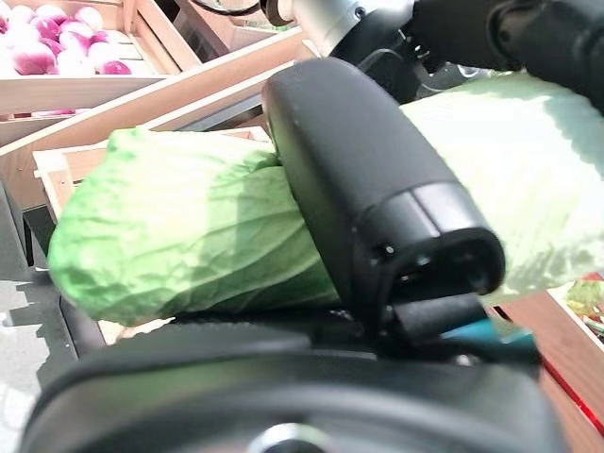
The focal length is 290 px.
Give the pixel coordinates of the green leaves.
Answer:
(180, 236)

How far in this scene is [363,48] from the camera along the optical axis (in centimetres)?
16.6

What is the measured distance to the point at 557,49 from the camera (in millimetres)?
94

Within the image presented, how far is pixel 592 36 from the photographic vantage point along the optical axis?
0.279 ft

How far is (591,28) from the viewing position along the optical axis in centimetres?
8.5

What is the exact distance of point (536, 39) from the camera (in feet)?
0.32

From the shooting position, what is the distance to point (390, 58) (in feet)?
0.53

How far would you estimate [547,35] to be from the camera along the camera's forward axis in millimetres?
95

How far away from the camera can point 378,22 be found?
16.2 centimetres
